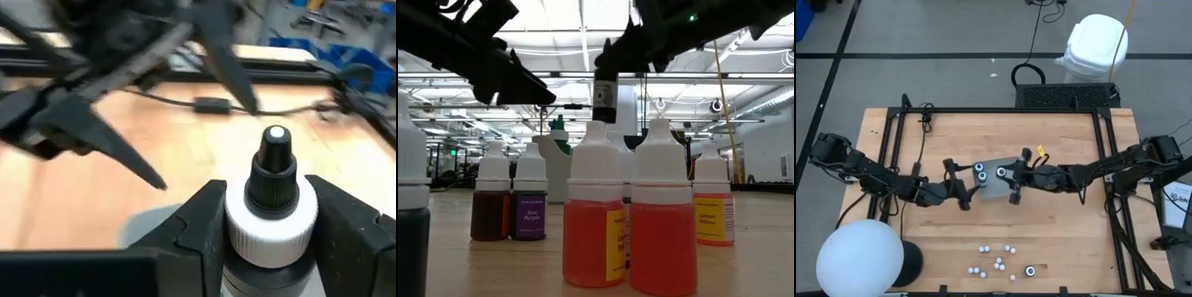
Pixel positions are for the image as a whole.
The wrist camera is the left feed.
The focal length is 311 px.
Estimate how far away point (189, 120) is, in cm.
45.4
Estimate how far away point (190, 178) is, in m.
0.364
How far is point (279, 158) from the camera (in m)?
0.077
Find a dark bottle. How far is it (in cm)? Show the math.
Position in the image: (270, 198)
Edges: (227, 213), (316, 217)
Size in the image = sqrt((316 - 227)**2 + (217 - 213)**2) = 89 px
Actual size ~ 2.5 cm
Distance from the camera = focal length * actual size / size in the image = 311 * 2.5 / 89 = 8.7 cm
